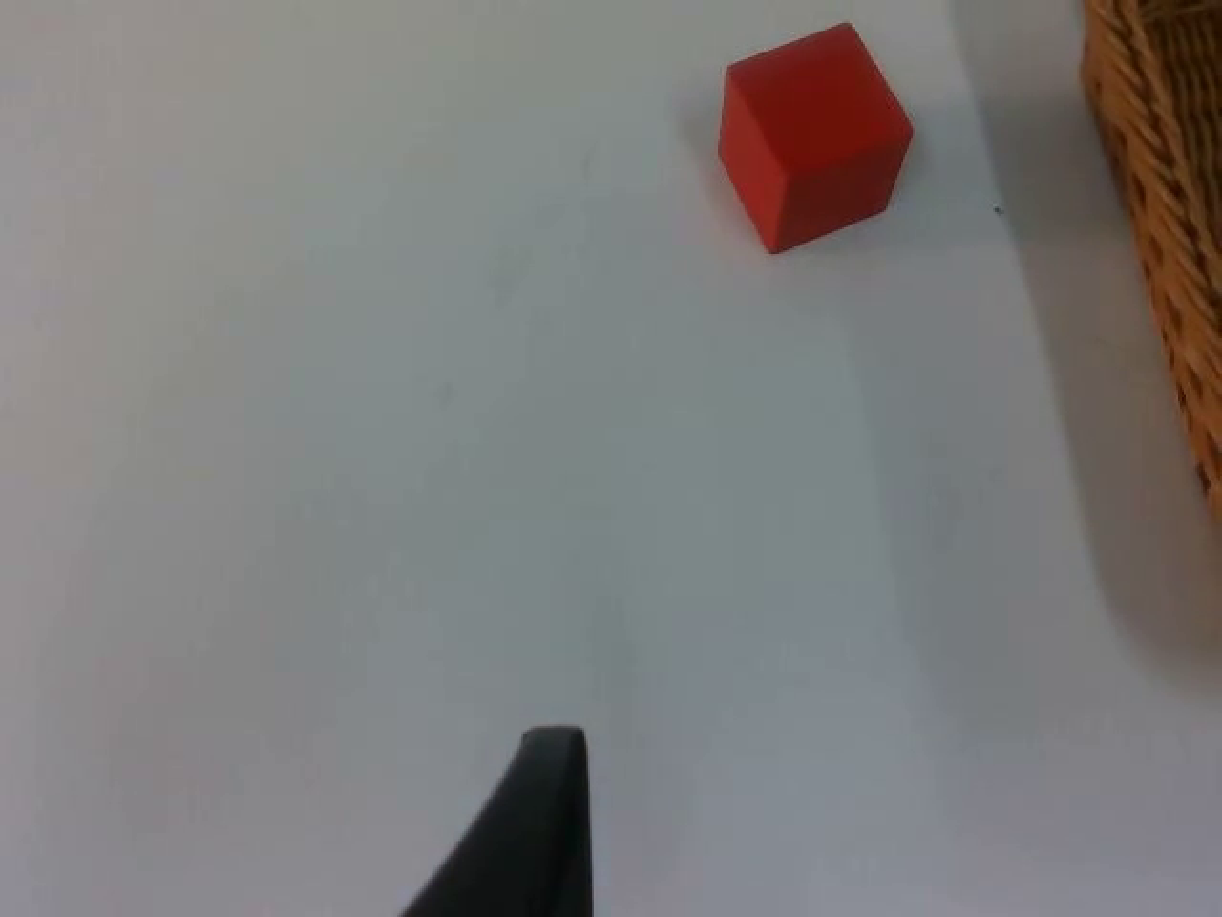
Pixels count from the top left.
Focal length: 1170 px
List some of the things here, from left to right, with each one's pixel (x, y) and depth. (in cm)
- red cube: [814, 144]; 38.9 cm
- brown wicker basket: [1152, 69]; 37.3 cm

